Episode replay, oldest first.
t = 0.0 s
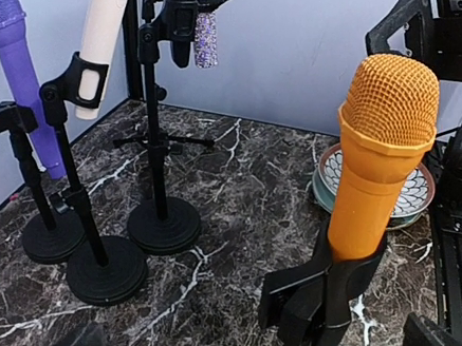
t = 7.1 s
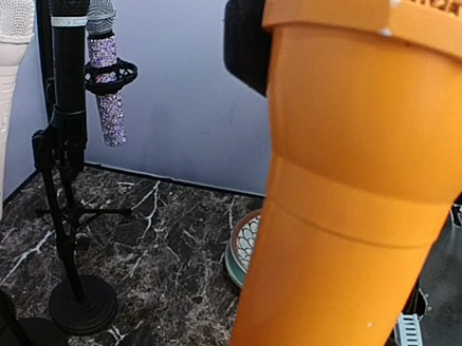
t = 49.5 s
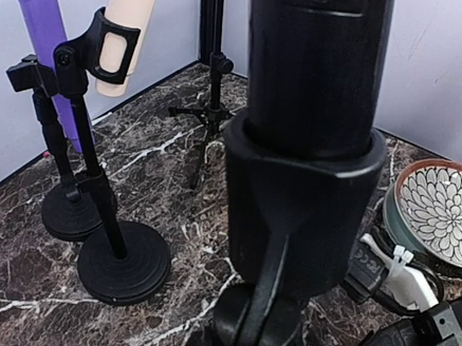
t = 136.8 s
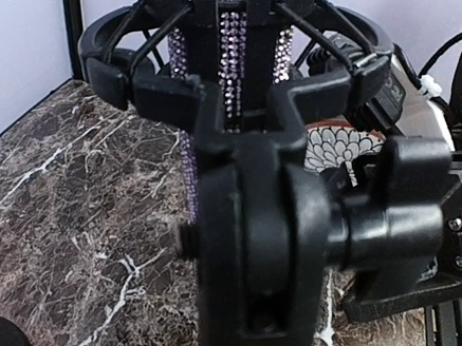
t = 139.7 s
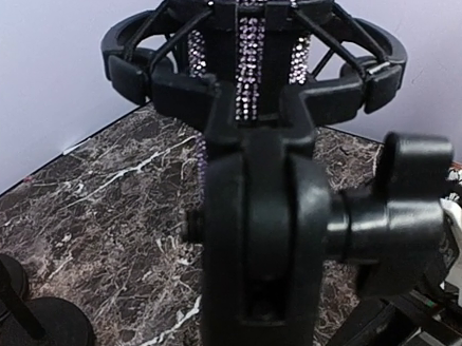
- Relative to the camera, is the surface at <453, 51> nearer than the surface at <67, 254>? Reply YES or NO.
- NO.
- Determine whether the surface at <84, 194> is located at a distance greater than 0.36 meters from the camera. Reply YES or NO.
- YES.
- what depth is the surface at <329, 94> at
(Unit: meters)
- It's about 0.081 meters away.
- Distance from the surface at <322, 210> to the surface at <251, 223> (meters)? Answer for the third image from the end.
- ~0.018 meters
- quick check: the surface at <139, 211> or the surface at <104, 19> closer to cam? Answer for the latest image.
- Closer: the surface at <139, 211>
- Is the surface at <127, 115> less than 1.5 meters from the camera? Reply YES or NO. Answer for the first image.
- YES.
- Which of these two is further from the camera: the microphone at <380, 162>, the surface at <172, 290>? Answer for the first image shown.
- The surface at <172, 290>.
